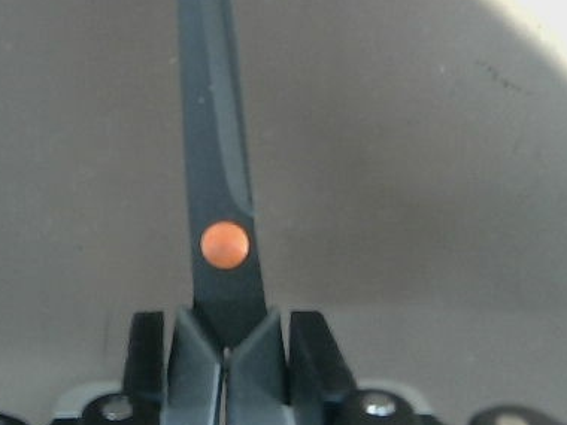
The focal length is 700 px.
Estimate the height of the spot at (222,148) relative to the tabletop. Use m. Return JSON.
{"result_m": 0.040}
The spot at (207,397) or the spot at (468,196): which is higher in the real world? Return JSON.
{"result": "spot at (207,397)"}
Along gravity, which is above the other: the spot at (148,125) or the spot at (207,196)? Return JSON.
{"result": "spot at (207,196)"}
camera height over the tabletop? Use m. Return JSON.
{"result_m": 0.183}
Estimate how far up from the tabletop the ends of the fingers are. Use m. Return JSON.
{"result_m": 0.035}
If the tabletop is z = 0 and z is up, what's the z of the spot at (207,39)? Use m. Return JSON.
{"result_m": 0.036}
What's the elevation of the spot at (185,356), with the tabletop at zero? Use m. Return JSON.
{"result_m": 0.050}
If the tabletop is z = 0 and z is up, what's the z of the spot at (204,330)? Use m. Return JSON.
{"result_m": 0.046}
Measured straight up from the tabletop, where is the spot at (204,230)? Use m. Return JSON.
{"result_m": 0.041}
